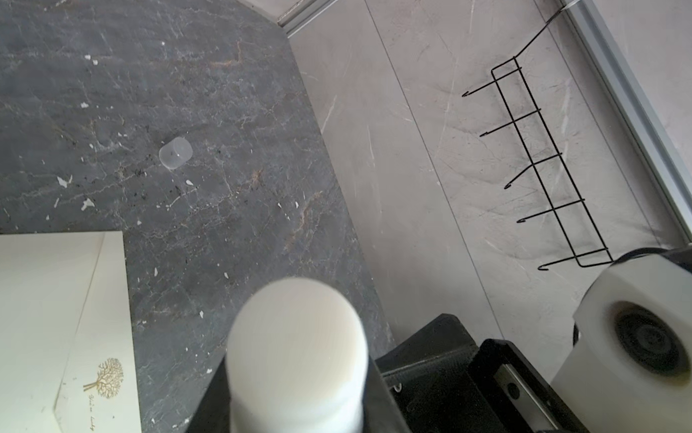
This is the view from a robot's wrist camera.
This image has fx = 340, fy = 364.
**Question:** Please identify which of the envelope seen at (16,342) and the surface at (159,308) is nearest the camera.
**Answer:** envelope seen at (16,342)

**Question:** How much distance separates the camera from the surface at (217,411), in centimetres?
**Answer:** 7.3

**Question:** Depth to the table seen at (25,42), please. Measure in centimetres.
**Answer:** 23.4

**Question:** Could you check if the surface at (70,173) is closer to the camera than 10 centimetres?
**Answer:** No

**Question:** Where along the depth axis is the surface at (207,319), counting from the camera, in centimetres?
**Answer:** 33.2

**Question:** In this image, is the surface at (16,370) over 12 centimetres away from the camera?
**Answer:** Yes

